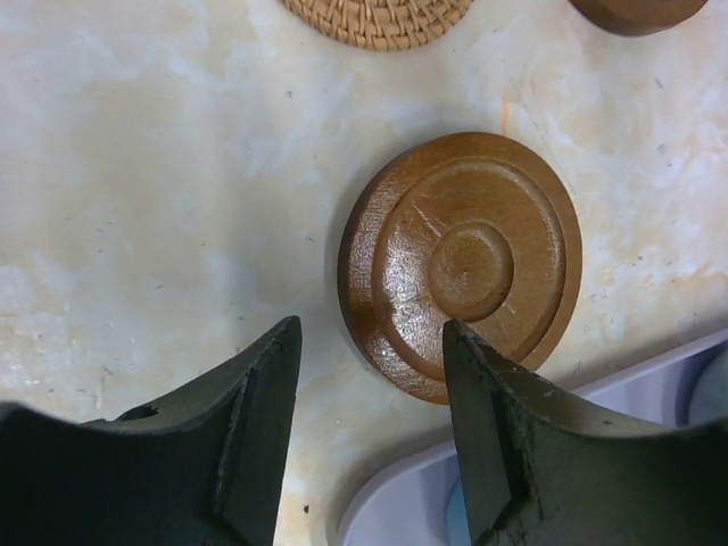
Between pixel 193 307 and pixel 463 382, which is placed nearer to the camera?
pixel 463 382

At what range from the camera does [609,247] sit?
8.43 inches

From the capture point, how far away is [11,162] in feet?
0.423

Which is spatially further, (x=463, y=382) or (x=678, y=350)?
(x=678, y=350)

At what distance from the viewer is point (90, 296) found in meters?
0.140

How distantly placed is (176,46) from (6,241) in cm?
7.9

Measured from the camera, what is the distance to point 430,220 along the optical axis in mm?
171

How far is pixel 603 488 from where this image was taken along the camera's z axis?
0.052 metres

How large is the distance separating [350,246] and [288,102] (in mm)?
54

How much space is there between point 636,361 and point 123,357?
23.8 cm

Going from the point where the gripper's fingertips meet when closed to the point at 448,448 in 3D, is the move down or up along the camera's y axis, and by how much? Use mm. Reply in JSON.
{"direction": "down", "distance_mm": 53}

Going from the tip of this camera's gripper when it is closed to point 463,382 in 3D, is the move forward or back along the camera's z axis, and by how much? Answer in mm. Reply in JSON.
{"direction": "back", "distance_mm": 31}

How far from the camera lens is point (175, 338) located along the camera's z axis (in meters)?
0.151

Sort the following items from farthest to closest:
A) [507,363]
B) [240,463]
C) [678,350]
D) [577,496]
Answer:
[678,350]
[507,363]
[240,463]
[577,496]

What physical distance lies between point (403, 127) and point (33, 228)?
127mm

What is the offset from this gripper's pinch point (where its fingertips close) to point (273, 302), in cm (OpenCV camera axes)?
(-3.6, -0.9, 1.2)

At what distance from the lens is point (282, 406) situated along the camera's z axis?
12.0 centimetres

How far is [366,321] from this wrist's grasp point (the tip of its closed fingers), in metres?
0.017

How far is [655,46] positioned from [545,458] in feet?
0.744

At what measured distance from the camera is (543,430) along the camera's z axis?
2.53 inches

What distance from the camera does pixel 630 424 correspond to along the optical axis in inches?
2.63

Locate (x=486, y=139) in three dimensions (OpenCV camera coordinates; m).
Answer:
(0.045, -0.052, 0.172)

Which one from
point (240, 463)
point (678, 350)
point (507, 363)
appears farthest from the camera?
point (678, 350)

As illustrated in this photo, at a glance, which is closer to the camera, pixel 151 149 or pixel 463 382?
pixel 463 382

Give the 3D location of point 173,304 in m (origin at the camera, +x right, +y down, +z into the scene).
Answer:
(-0.066, 0.010, 0.149)

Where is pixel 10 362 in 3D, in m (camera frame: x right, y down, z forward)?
(-0.110, 0.027, 0.135)
